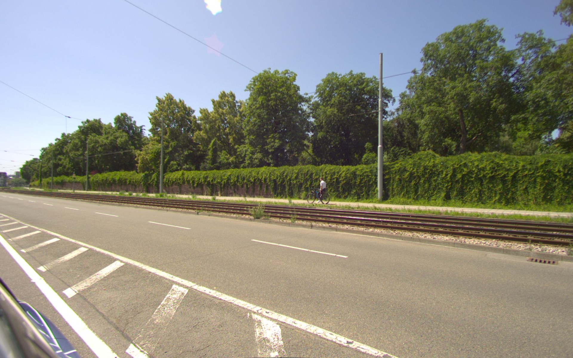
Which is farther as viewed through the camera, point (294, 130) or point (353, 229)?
point (294, 130)

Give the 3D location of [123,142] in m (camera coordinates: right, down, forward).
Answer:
(-33.59, -7.31, 63.19)

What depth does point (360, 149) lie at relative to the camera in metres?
32.1

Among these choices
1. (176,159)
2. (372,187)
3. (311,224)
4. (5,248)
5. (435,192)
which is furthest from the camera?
(176,159)

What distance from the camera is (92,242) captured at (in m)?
7.67

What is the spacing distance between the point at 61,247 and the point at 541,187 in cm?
2067

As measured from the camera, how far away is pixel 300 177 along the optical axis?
26069 mm

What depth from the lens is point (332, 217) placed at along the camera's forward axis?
13498mm

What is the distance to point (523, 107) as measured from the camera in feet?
72.9

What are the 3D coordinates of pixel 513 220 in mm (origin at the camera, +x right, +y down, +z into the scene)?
(9547, 1679, 12282)

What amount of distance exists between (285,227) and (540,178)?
14435 mm

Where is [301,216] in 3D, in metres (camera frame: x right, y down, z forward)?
(0.95, 1.84, 14.54)

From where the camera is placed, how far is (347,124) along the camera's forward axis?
30.3 m

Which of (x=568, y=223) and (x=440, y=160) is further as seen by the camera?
(x=440, y=160)

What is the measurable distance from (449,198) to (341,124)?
14.2 meters

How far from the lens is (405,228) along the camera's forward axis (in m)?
9.97

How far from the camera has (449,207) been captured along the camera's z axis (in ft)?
57.8

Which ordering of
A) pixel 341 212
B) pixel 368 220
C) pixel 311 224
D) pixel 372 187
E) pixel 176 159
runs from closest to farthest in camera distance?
pixel 311 224 → pixel 368 220 → pixel 341 212 → pixel 372 187 → pixel 176 159

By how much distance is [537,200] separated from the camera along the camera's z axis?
51.4 feet

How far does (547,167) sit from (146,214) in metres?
21.1

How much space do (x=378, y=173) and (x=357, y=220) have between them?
9869mm

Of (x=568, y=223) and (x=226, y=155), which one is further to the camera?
(x=226, y=155)

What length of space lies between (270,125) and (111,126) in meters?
65.7
